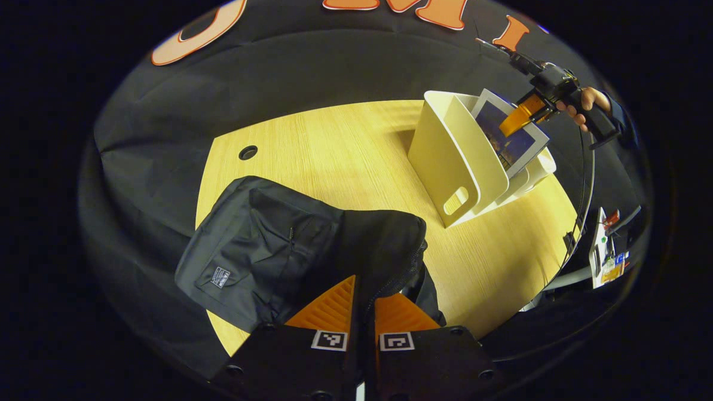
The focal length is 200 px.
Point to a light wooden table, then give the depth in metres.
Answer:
[339,148], 0.458 metres

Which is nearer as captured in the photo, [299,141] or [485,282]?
[485,282]

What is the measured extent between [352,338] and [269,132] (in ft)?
1.907

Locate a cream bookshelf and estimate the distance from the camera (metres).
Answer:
(453,160), 0.289 metres

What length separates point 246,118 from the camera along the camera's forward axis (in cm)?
46.0

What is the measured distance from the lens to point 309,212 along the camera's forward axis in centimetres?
31.6

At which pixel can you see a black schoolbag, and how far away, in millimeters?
(268, 250), 276 millimeters

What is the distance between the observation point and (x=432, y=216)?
0.371 metres

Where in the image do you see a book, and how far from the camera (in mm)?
(513, 140), 244 mm

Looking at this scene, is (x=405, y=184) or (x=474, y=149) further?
(x=405, y=184)

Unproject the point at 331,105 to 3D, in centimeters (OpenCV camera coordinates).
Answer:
(-7.8, -34.0, 53.0)

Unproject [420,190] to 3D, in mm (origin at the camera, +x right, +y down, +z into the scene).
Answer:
(140, -24, 402)

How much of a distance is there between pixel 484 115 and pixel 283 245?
0.471m

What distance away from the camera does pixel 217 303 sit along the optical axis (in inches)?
7.80

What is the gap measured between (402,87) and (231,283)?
722 mm

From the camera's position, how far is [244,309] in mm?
210

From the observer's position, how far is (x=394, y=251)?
5.39 inches

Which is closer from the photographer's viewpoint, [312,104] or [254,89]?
[254,89]

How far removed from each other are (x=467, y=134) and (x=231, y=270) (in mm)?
518

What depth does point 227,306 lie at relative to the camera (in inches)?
7.93

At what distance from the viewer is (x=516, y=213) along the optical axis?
380 mm
